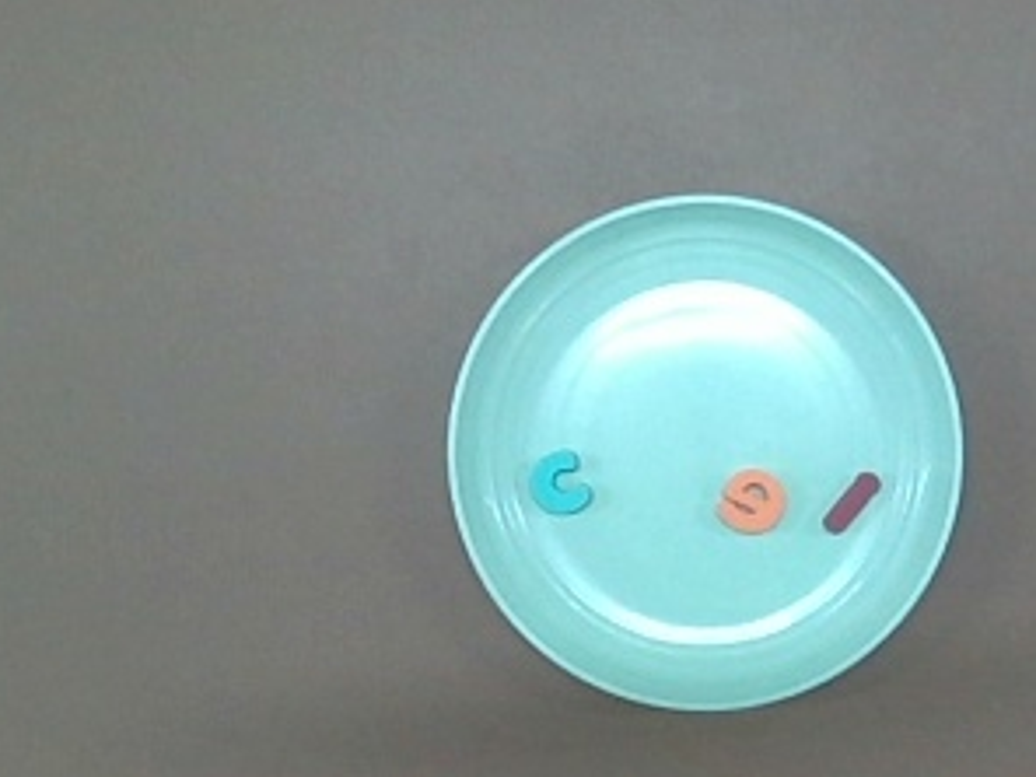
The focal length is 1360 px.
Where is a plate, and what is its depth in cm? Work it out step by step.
Location: (705, 407)
Edge pixels: (449, 453), (960, 453)
Size in the image = 960 - 449 = 511 px
Actual size ~ 19.6 cm
Depth = focal length * actual size / size in the image = 1360 * 19.6 / 511 = 52.2 cm
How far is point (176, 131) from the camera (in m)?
0.529
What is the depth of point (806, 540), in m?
0.542
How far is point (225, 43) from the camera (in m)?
0.525
